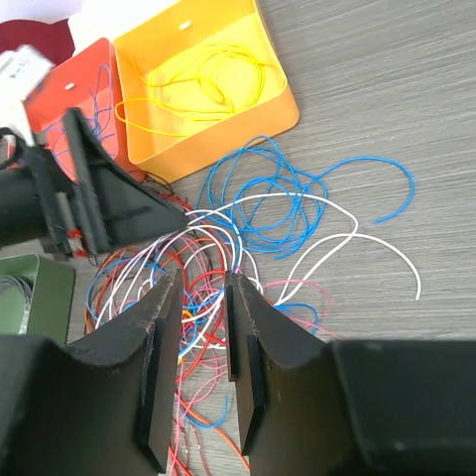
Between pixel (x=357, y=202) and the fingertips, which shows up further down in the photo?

The fingertips

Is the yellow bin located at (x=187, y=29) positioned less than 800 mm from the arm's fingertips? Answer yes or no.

Yes

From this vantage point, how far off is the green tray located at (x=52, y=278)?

444 mm

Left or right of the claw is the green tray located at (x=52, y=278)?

Left

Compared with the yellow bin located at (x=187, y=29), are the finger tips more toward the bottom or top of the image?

Bottom

